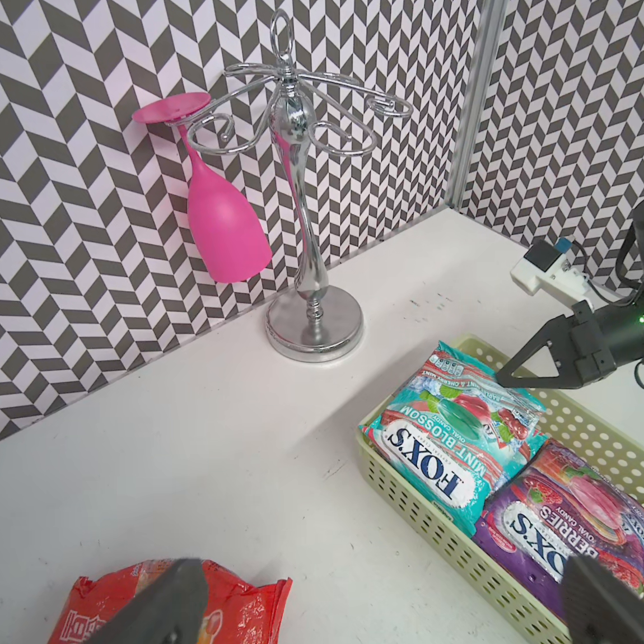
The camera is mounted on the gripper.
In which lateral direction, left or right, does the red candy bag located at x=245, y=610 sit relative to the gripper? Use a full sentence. Relative to the gripper, the red candy bag located at x=245, y=610 is on the left.
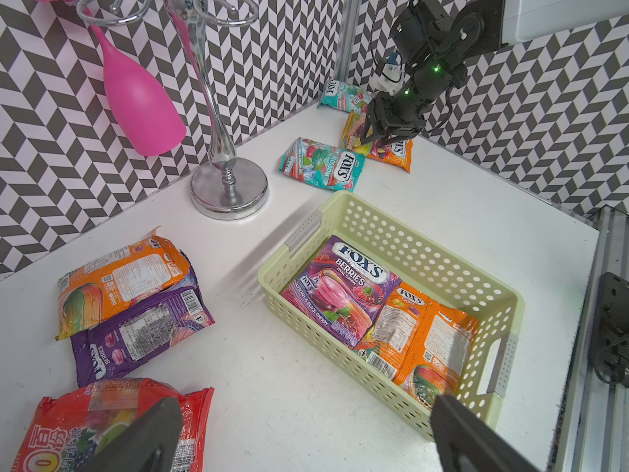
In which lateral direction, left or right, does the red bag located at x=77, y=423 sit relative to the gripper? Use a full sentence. Relative to the gripper, the red bag located at x=77, y=423 is on the left.
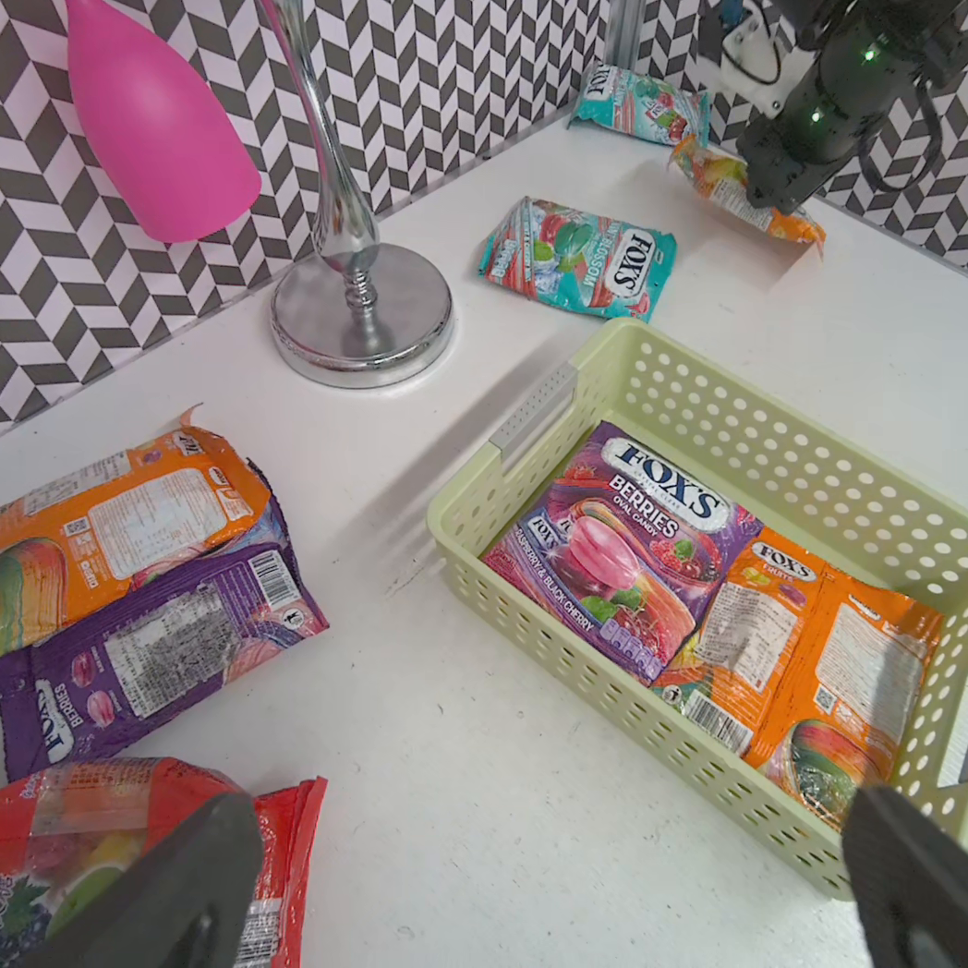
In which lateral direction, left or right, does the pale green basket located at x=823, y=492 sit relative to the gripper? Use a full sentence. Relative to the gripper, the pale green basket located at x=823, y=492 is on the right.
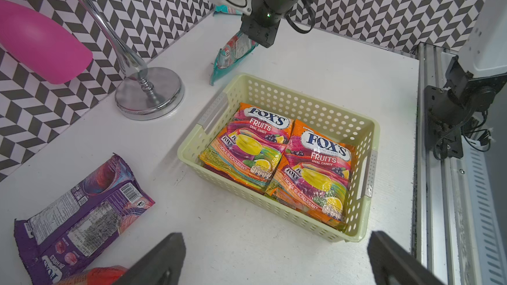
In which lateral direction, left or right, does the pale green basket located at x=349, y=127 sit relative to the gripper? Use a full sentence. Relative to the gripper, the pale green basket located at x=349, y=127 is on the right.
